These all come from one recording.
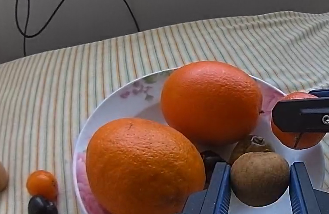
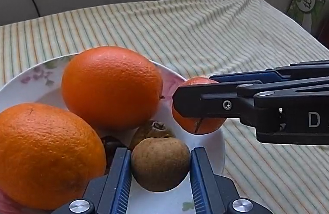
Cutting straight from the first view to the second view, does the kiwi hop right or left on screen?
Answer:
Left
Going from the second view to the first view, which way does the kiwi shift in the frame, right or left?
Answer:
Right
